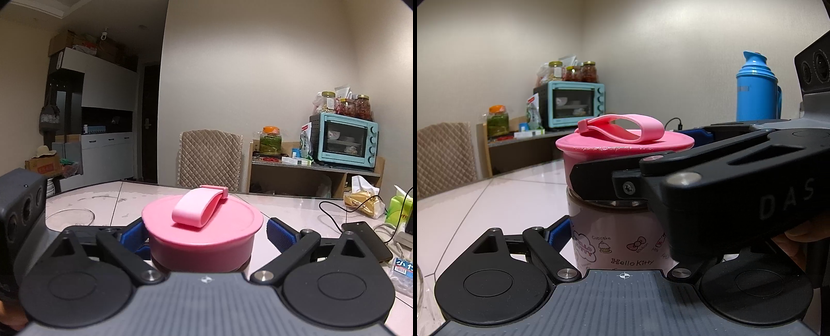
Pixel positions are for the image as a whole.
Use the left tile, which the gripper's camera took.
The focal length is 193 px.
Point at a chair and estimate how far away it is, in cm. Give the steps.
Pixel: (210, 160)
Endpoints: (177, 156), (241, 162)
Span in the image = sqrt((241 - 177)^2 + (162 - 156)^2) = 64 px
Real span: about 44.0 cm
Distance = focal length * real span / span in the image = 193 * 44.0 / 64 = 132.7 cm
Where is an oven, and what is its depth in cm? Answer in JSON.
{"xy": [346, 139], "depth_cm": 96.0}
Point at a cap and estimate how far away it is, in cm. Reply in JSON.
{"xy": [202, 232], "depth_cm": 11.2}
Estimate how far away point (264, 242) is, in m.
0.358
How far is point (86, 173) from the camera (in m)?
2.142
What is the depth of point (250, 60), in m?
1.240
